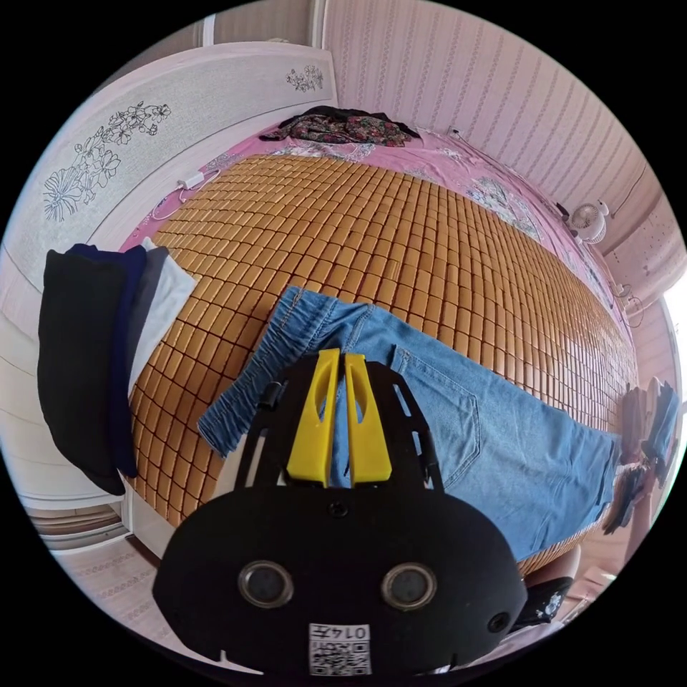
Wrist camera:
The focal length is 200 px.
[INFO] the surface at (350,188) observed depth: 389 millimetres
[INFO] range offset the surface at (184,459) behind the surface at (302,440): 124 millimetres
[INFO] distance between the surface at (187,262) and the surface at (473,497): 605 millimetres
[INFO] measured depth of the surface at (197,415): 215 millimetres
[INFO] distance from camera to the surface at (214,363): 238 millimetres
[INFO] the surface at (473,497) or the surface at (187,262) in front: The surface at (473,497)
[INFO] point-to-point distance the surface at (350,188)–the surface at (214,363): 467 millimetres
